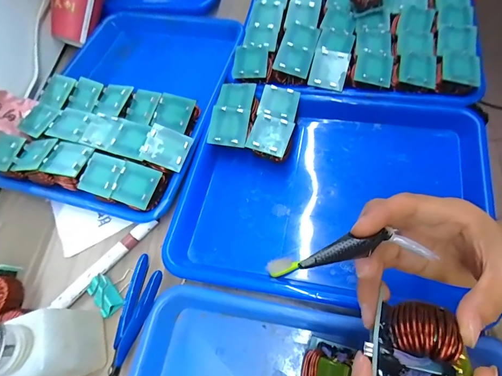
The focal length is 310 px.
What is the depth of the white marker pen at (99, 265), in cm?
33.7
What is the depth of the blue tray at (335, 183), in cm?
35.7
